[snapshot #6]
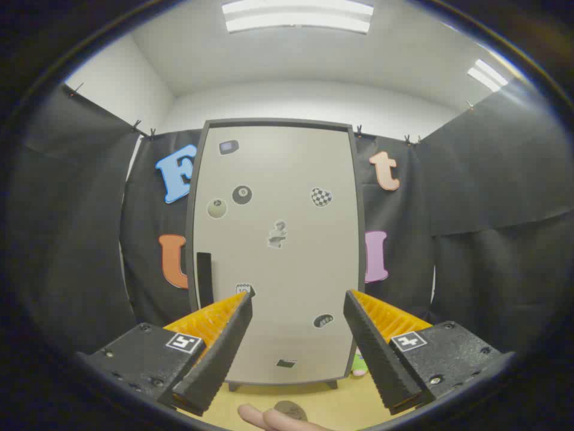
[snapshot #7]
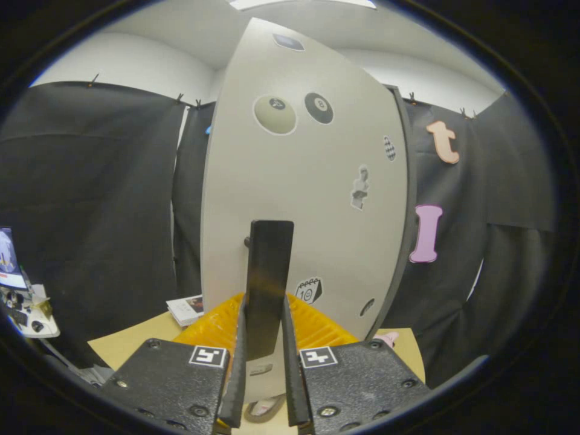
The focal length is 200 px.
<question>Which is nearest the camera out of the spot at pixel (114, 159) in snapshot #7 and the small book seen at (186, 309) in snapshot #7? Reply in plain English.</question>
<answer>The small book seen at (186, 309) in snapshot #7 is closer to the camera.</answer>
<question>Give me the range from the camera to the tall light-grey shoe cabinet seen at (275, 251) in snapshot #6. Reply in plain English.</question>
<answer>The tall light-grey shoe cabinet seen at (275, 251) in snapshot #6 sits about 39.7 cm away.</answer>
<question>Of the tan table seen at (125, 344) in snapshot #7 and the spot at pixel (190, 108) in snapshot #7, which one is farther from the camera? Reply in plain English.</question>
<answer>The farther one is the spot at pixel (190, 108) in snapshot #7.</answer>
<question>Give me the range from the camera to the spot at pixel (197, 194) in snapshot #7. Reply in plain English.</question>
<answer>It's roughly 100.5 cm from the lens.</answer>
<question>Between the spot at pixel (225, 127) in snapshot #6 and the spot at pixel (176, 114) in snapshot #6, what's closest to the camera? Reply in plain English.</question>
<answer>The closer one is the spot at pixel (225, 127) in snapshot #6.</answer>
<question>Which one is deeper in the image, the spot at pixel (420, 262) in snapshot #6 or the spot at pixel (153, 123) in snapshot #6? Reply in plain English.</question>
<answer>It's the spot at pixel (153, 123) in snapshot #6.</answer>
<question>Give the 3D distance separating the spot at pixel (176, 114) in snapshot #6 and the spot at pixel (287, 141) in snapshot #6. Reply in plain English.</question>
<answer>About 189.8 cm.</answer>
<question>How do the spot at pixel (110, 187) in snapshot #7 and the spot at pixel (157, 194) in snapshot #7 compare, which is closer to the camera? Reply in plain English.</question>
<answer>The spot at pixel (110, 187) in snapshot #7 is in front.</answer>
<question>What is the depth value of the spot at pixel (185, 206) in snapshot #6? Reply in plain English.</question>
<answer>Somewhere near 89.1 cm.</answer>
